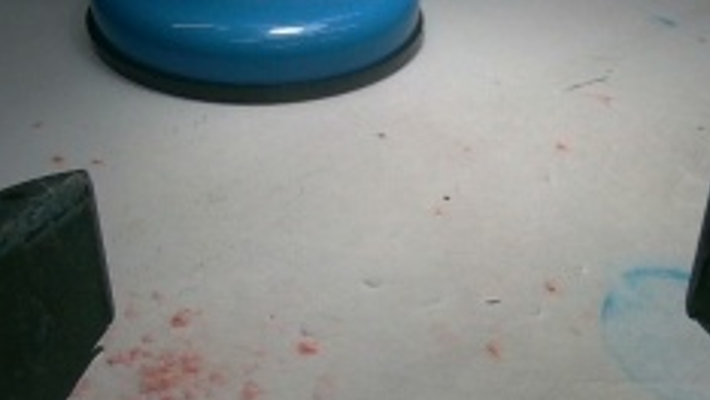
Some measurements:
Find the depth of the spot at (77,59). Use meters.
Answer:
Looks like 0.266 meters.
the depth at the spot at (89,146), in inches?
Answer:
Estimated at 8.6 inches.
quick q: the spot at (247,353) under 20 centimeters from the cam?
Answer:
Yes
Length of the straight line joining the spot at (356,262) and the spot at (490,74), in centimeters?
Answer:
Estimated: 12.6 centimeters.
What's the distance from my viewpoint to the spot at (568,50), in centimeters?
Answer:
Approximately 29.3 centimeters.
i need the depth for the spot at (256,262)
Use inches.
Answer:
Roughly 7.1 inches from the viewpoint.
